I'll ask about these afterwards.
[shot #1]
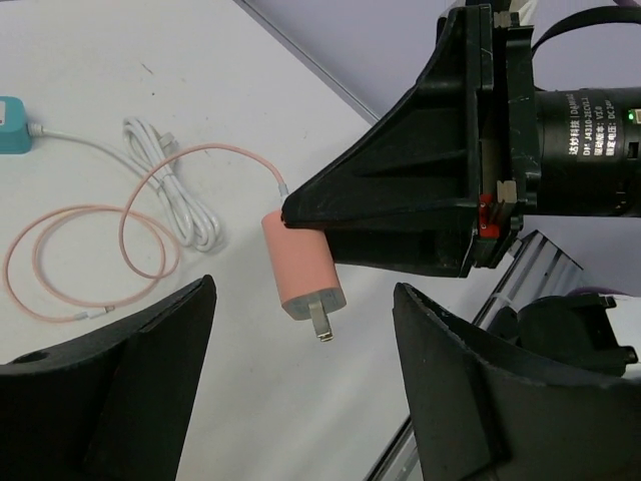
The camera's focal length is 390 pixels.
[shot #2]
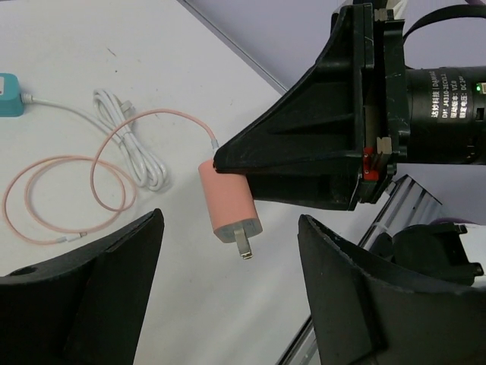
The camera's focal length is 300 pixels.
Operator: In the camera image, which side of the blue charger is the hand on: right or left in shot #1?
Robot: Right.
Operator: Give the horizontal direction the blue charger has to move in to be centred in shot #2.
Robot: Right.
